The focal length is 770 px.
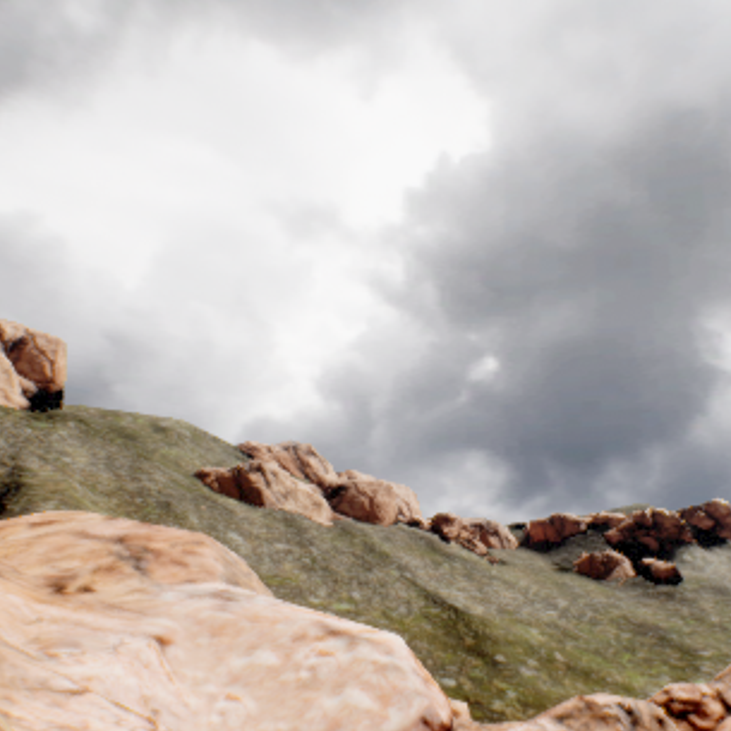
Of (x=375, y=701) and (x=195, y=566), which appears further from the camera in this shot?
(x=195, y=566)

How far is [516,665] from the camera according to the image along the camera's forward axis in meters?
58.9

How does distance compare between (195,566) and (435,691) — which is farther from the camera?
(195,566)

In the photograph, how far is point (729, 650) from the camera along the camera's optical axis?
66672mm

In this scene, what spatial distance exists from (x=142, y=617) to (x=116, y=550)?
202 inches

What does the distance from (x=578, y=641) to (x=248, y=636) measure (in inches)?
2202

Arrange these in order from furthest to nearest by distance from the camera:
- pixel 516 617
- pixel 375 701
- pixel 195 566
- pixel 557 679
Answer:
pixel 516 617, pixel 557 679, pixel 195 566, pixel 375 701

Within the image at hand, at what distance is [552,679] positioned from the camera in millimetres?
56962

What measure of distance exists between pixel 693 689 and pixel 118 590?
40.1 m

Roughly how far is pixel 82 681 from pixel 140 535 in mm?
10449

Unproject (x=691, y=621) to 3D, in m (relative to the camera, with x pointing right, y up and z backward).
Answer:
(33.73, -26.61, -75.13)

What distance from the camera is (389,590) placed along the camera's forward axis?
7310 cm

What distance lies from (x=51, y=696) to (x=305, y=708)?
530cm

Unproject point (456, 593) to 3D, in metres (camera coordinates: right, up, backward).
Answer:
(9.47, -23.03, -75.27)

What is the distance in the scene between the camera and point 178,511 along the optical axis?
3206 inches

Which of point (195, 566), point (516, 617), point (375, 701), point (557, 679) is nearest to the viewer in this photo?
point (375, 701)

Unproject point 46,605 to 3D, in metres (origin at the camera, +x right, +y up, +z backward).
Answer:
(-7.66, -5.96, -19.37)

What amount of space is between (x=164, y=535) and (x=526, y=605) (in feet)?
194

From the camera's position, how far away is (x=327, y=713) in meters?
16.5

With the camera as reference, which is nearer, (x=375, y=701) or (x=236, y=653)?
(x=375, y=701)

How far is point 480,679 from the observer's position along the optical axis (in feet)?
183

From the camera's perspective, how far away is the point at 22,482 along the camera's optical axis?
75085 mm

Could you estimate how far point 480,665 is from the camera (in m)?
58.1
